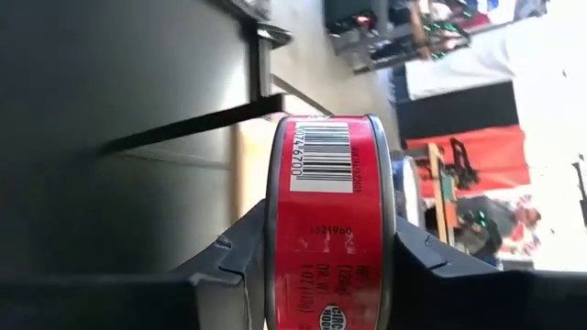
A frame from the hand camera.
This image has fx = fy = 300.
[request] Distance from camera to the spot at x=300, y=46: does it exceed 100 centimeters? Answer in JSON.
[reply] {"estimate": true}
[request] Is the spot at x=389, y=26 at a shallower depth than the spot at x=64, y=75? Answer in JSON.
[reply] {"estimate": false}
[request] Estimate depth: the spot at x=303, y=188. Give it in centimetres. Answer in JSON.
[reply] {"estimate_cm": 8.1}
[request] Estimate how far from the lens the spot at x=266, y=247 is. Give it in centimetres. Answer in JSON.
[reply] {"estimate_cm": 7.8}
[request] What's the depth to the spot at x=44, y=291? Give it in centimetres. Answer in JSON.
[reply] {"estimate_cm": 3.4}
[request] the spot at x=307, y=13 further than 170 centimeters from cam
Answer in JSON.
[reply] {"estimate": true}
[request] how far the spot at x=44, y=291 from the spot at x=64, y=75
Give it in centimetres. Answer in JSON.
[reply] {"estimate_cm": 26.2}
